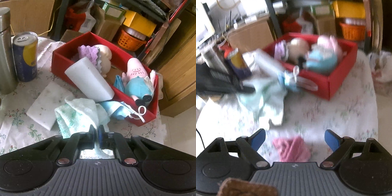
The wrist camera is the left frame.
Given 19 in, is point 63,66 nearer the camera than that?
Yes
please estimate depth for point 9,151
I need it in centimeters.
About 15.2 cm
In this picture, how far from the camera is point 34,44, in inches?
About 6.7 in
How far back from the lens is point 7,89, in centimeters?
About 19.3 cm
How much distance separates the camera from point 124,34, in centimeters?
About 65.8 cm
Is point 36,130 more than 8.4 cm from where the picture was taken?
Yes
